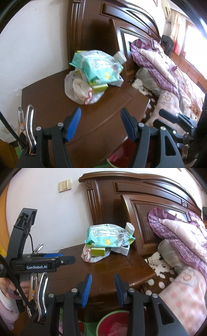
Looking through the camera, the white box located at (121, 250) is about 0.314 meters away.
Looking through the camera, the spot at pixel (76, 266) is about 0.313 meters away.
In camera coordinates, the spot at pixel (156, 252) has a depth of 0.308 meters.
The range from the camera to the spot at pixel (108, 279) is 0.226 meters.
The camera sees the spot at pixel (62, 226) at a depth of 0.459 meters.
